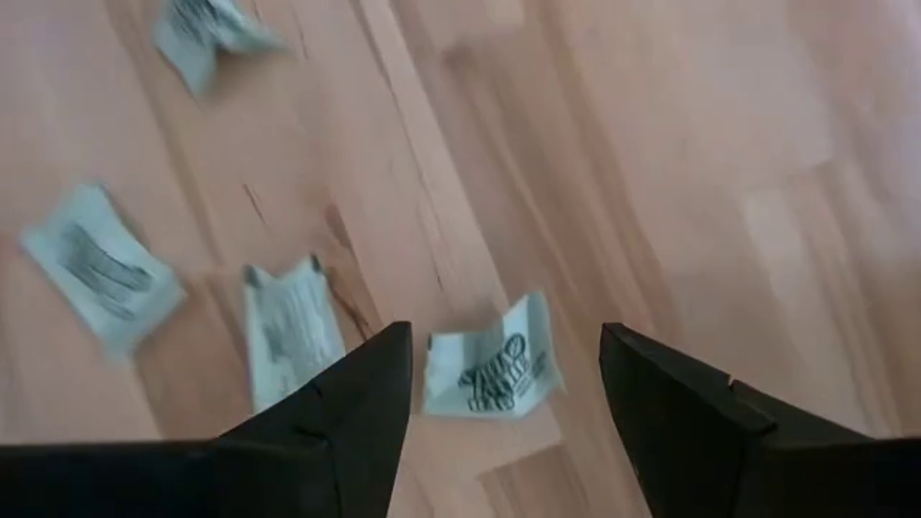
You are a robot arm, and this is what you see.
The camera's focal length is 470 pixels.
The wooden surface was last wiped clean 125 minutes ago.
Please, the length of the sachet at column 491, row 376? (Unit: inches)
2.0
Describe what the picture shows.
Four small pale packets with dark printing lie on a wooden surface, with one of them between the open black jaws of a gripper.
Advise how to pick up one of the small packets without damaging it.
Pinch it gently by the edges.
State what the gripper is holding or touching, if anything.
It doesn't appear to be holding anything.
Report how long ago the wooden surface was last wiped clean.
The wooden surface was last wiped clean 125 minutes ago.
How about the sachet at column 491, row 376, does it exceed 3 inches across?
no
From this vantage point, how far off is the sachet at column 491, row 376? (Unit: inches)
6.7
